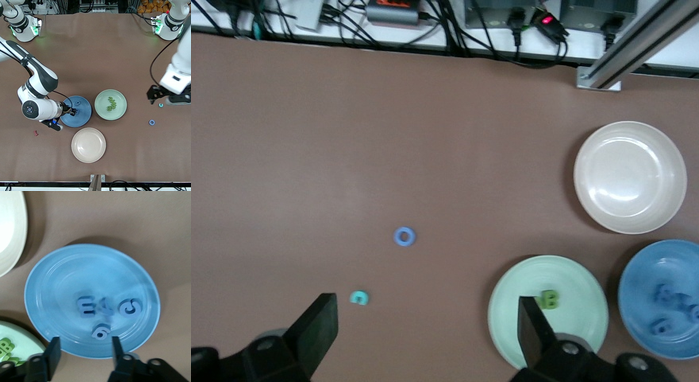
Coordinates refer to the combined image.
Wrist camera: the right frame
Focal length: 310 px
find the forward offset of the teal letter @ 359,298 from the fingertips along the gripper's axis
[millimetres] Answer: 344 mm
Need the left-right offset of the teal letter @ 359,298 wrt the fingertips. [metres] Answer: 0.141 m to the left
